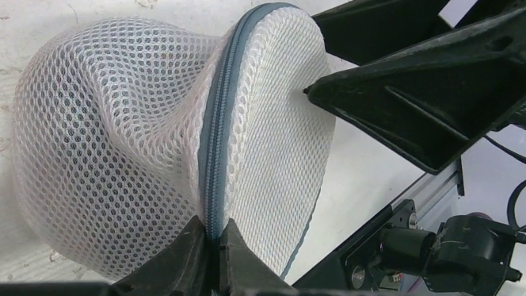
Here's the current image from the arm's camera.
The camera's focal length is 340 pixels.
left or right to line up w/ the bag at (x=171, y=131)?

left

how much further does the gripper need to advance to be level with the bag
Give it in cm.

1.8 cm

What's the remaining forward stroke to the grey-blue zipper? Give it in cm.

0.9 cm

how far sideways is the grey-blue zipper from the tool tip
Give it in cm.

right 0.1 cm

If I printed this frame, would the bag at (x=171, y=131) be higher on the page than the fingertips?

yes

